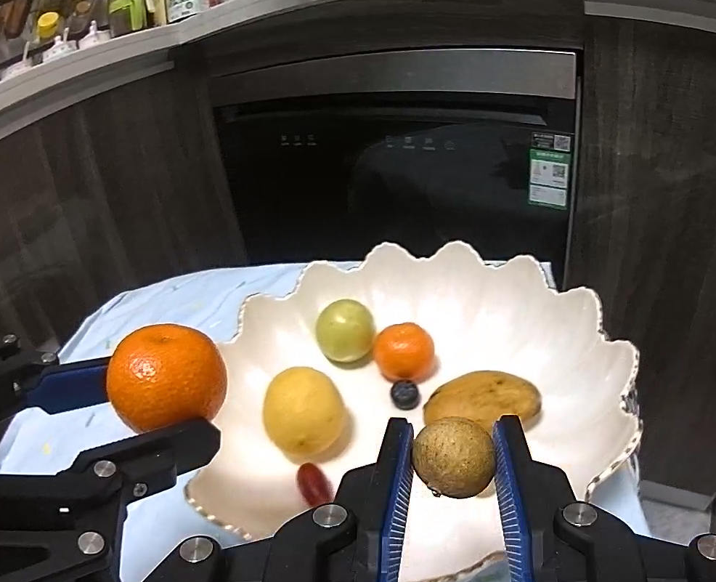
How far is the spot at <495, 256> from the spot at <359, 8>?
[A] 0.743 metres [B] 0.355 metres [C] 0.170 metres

B

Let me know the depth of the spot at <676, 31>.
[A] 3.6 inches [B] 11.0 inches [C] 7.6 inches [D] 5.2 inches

B

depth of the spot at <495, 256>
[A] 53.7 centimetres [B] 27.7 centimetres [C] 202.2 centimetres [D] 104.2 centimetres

A

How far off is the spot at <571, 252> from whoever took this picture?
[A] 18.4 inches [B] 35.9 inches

A

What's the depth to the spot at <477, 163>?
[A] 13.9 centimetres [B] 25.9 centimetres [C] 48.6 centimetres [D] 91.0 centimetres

C

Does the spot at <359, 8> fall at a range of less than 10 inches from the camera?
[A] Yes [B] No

B

